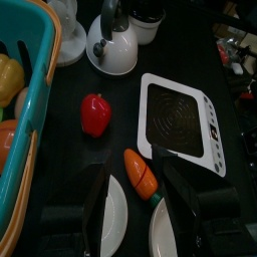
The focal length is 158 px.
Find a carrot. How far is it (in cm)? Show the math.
Location: (140, 173)
Endpoints: (130, 178), (147, 167)
Apparent size = √((147 − 130)² + (178 − 167)²) = 20 px
True size ≈ 3.1 cm
Depth = focal length × true size ÷ apparent size = 158 × 3.1 ÷ 20 = 24.5 cm
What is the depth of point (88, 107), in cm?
25.7
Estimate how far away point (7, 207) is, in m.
0.11
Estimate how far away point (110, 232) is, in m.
0.22
